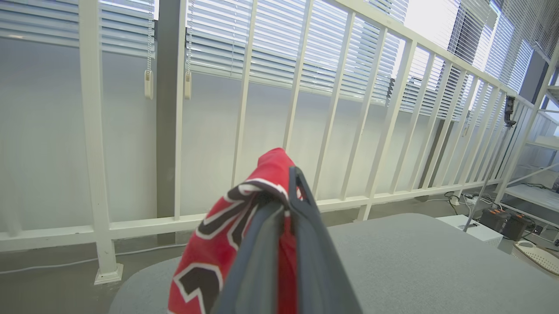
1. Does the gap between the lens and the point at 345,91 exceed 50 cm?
yep
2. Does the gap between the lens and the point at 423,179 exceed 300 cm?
nope
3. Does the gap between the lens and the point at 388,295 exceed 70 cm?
nope
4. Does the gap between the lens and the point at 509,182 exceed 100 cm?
yep
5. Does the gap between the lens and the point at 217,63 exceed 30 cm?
yep
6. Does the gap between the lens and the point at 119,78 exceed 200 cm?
nope
